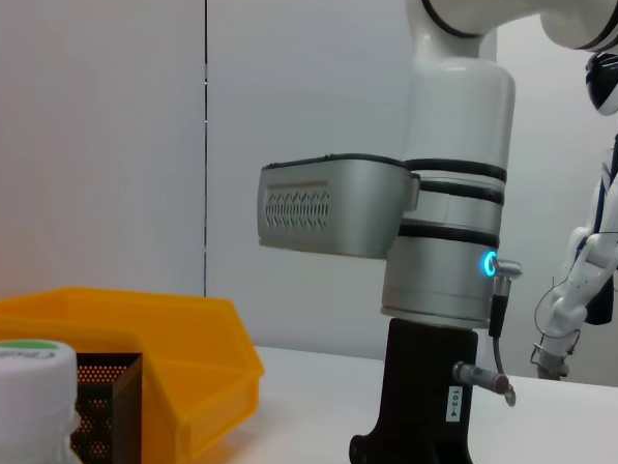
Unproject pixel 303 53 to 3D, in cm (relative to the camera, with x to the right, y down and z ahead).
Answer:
(-0.7, -24.4, 86.5)

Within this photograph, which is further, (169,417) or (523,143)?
(523,143)

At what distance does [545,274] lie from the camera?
2361 mm

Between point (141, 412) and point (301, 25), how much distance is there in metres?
0.605

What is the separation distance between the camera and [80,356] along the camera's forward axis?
42.0 centimetres

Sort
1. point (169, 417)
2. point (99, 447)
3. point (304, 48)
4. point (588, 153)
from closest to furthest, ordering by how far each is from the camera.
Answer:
point (99, 447)
point (169, 417)
point (304, 48)
point (588, 153)

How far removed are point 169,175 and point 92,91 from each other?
17.6 centimetres

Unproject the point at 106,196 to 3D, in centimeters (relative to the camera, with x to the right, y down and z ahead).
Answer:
(-22.9, -4.0, 70.8)

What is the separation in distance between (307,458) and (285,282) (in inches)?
15.19

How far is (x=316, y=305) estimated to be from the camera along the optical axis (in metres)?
0.886

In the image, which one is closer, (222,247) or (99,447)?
(99,447)

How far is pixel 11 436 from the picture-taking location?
0.460ft

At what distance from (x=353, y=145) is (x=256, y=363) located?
1.301 feet

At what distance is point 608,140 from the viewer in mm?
2273

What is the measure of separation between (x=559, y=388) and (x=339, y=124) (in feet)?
1.397

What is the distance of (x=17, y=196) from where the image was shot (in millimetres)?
585

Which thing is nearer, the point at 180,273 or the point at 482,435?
the point at 482,435

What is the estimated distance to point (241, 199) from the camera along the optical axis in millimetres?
904

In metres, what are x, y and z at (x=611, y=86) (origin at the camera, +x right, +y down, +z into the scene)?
(0.848, -0.409, 1.816)

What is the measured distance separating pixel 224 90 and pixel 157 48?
12.9 centimetres

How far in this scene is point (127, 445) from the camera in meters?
0.386

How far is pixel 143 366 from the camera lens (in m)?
0.424

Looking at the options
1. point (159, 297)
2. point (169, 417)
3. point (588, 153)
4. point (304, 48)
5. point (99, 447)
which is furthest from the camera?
point (588, 153)
